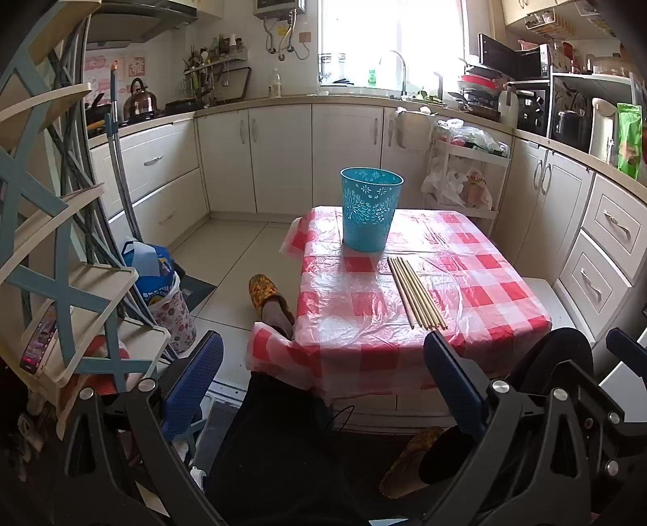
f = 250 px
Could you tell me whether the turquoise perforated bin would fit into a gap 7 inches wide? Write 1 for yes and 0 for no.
1

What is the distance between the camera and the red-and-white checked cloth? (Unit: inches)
16.5 inches, roughly.

